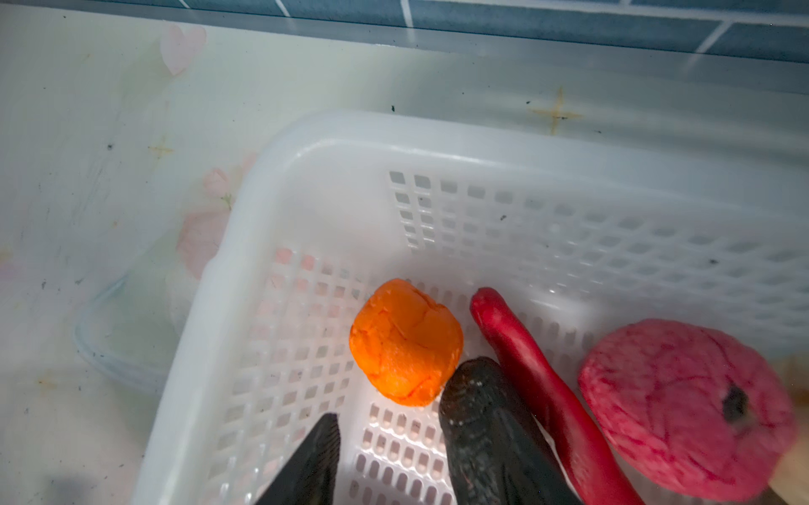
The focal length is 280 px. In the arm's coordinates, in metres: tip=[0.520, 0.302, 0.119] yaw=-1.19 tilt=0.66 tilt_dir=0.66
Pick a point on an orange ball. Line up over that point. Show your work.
Orange ball: pixel (405, 341)
Where the gripper would land: (426, 393)
Error right in the picture: about -0.009 m
Error up in the picture: about 0.022 m
Picture right, in the arm's axes = (cos(yaw), sin(yaw)) = (cos(-1.19), sin(-1.19)) = (0.372, -0.928)
Picture up, in the arm's axes = (-sin(yaw), cos(yaw)) = (0.928, 0.372)
Move = error right * picture right + error up * picture up = -0.009 * (0.372, -0.928) + 0.022 * (0.928, 0.372) = (0.017, 0.017) m
Target = tip + move = (0.520, 0.302) + (0.017, 0.017) = (0.537, 0.319) m
Length of the move = sqrt(0.017^2 + 0.017^2) = 0.024 m
Lined up already (within 0.02 m)? 0.024 >= 0.02, so no
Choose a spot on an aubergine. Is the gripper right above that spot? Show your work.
Aubergine: pixel (501, 460)
Where the gripper would land: (426, 393)
Error right in the picture: about 0.029 m
Error up in the picture: about -0.005 m
Picture right, in the arm's axes = (cos(yaw), sin(yaw)) = (cos(-1.19), sin(-1.19)) = (0.372, -0.928)
Picture up, in the arm's axes = (-sin(yaw), cos(yaw)) = (0.928, 0.372)
Move = error right * picture right + error up * picture up = 0.029 * (0.372, -0.928) + (-0.005) * (0.928, 0.372) = (0.006, -0.029) m
Target = tip + move = (0.520, 0.302) + (0.006, -0.029) = (0.526, 0.273) m
Length of the move = sqrt(0.006^2 + (-0.029)^2) = 0.030 m
Lined up (within 0.02 m)? 0.030 >= 0.02, so no
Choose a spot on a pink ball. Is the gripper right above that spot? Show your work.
Pink ball: pixel (687, 397)
Where the gripper would land: (426, 393)
Error right in the picture: about 0.101 m
Error up in the picture: about 0.006 m
Picture right, in the arm's axes = (cos(yaw), sin(yaw)) = (cos(-1.19), sin(-1.19)) = (0.372, -0.928)
Picture up, in the arm's axes = (-sin(yaw), cos(yaw)) = (0.928, 0.372)
Move = error right * picture right + error up * picture up = 0.101 * (0.372, -0.928) + 0.006 * (0.928, 0.372) = (0.043, -0.091) m
Target = tip + move = (0.520, 0.302) + (0.043, -0.091) = (0.563, 0.211) m
Length of the move = sqrt(0.043^2 + (-0.091)^2) = 0.101 m
Lined up (within 0.02 m)? 0.101 >= 0.02, so no
